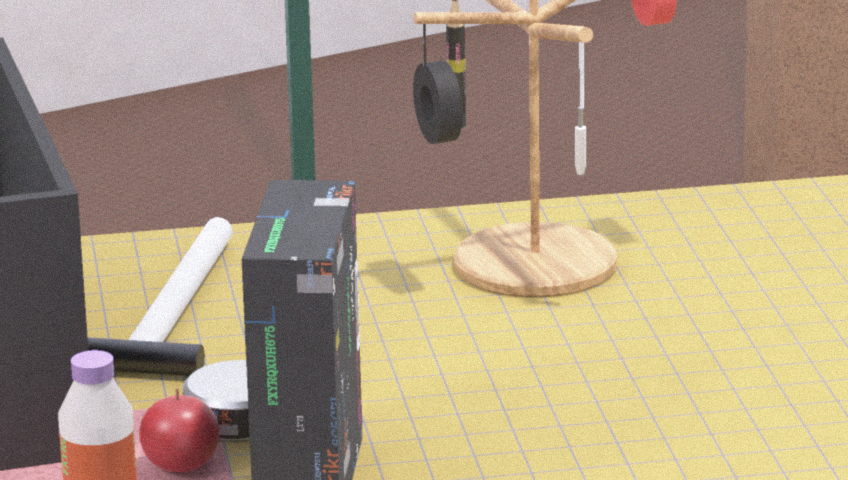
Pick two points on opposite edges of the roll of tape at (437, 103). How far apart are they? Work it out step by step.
True span: about 6.7 cm
Edge pixels: (432, 62), (443, 142)
Apparent span = sqrt((443 - 432)^2 + (142 - 62)^2) = 81 px
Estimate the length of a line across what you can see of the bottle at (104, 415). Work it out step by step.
True span: about 5.2 cm
Edge pixels: (59, 418), (132, 414)
Apparent span = sqrt((132 - 59)^2 + (418 - 414)^2) = 73 px
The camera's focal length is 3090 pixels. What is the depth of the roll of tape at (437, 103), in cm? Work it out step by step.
Depth = focal length * true span / apparent span = 3090 * 6.7 / 81 = 255.6 cm
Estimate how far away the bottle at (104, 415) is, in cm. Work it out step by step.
Depth = focal length * true span / apparent span = 3090 * 5.2 / 73 = 220.1 cm
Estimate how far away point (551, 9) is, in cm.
263.3
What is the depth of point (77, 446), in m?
2.231
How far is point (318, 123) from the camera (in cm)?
533.9
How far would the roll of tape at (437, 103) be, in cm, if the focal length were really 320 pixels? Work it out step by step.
Depth = focal length * true span / apparent span = 320 * 6.7 / 81 = 26.5 cm
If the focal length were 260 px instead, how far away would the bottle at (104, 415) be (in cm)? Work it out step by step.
Depth = focal length * true span / apparent span = 260 * 5.2 / 73 = 18.5 cm
